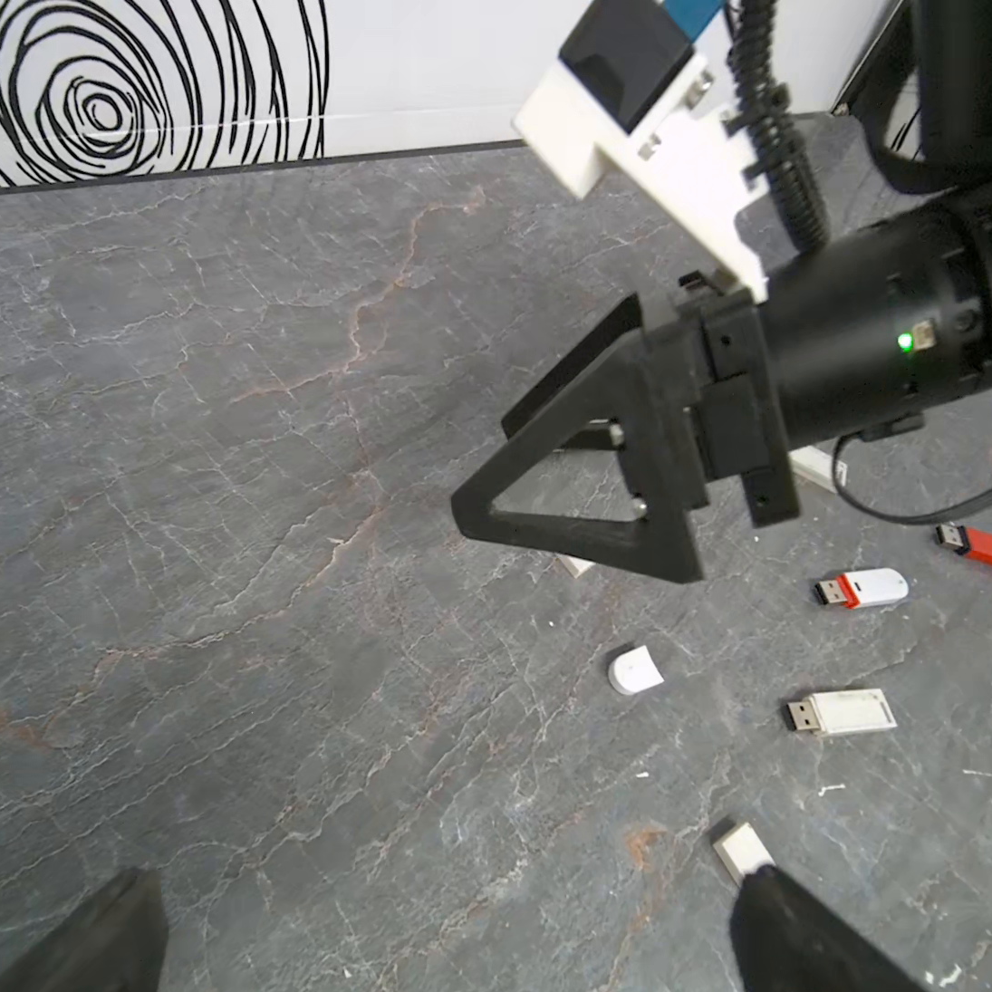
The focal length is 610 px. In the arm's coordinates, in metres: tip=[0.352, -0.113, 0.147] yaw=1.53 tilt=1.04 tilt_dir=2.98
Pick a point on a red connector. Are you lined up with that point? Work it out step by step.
Red connector: pixel (979, 545)
Where the gripper would land if it went straight down: (365, 927)
Gap right in the image ≈ 0.349 m
Gap up in the image ≈ 0.181 m
Image right, in the arm's axes = (cos(yaw), sin(yaw)) = (cos(1.53), sin(1.53)) = (0.041, 0.999)
Image up, in the arm's axes = (-sin(yaw), cos(yaw)) = (-0.999, 0.041)
Move = gap right × image right + gap up × image up = 0.349 × (0.041, 0.999) + 0.181 × (-0.999, 0.041) = (-0.167, 0.356) m
Goal = tip + move = (0.352, -0.113) + (-0.167, 0.356) = (0.185, 0.243) m
Distance to move = √((-0.167)² + 0.356²) = 0.393 m
Lined up (within 0.02 m)? 0.393 ≥ 0.02, so no
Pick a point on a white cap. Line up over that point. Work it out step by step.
White cap: pixel (635, 673)
Where the gripper would land if it went straight down: (365, 927)
Gap right in the image ≈ 0.114 m
Gap up in the image ≈ 0.093 m
Image right, in the arm's axes = (cos(yaw), sin(yaw)) = (cos(1.53), sin(1.53)) = (0.041, 0.999)
Image up, in the arm's axes = (-sin(yaw), cos(yaw)) = (-0.999, 0.041)
Move = gap right × image right + gap up × image up = 0.114 × (0.041, 0.999) + 0.093 × (-0.999, 0.041) = (-0.088, 0.118) m
Goal = tip + move = (0.352, -0.113) + (-0.088, 0.118) = (0.264, 0.005) m
Distance to move = √((-0.088)² + 0.118²) = 0.147 m
Lined up before the move (within 0.02 m)? 0.147 ≥ 0.02, so no
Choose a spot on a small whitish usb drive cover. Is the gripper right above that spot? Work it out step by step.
Small whitish usb drive cover: pixel (864, 586)
Where the gripper would land if it went straight down: (365, 927)
Gap right in the image ≈ 0.256 m
Gap up in the image ≈ 0.147 m
Image right, in the arm's axes = (cos(yaw), sin(yaw)) = (cos(1.53), sin(1.53)) = (0.041, 0.999)
Image up, in the arm's axes = (-sin(yaw), cos(yaw)) = (-0.999, 0.041)
Move = gap right × image right + gap up × image up = 0.256 × (0.041, 0.999) + 0.147 × (-0.999, 0.041) = (-0.136, 0.262) m
Goal = tip + move = (0.352, -0.113) + (-0.136, 0.262) = (0.216, 0.149) m
Distance to move = √((-0.136)² + 0.262²) = 0.295 m
Lined up (within 0.02 m)? 0.295 ≥ 0.02, so no
